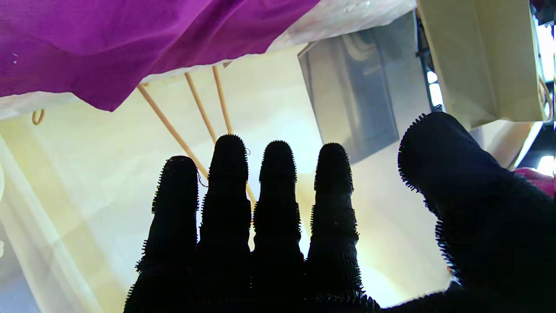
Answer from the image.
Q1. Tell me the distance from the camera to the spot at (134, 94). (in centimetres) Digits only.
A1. 46.8

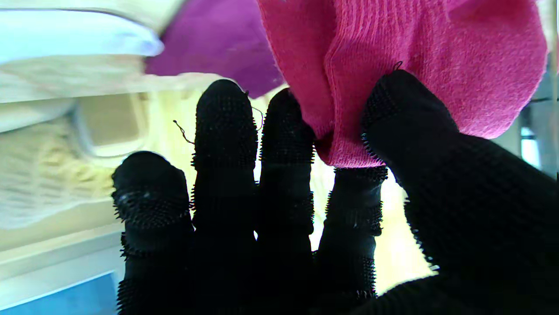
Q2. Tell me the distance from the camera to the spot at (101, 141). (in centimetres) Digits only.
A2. 42.7

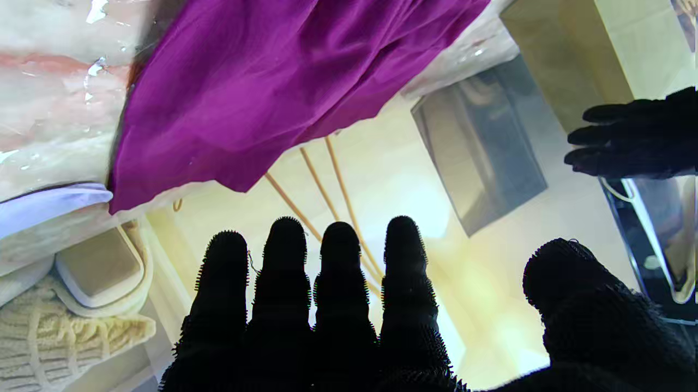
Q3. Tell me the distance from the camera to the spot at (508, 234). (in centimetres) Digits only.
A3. 84.0

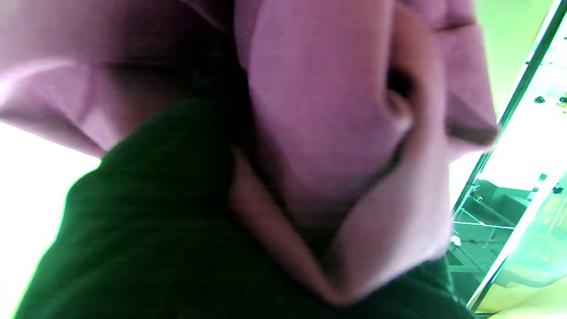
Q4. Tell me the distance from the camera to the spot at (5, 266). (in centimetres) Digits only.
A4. 46.8

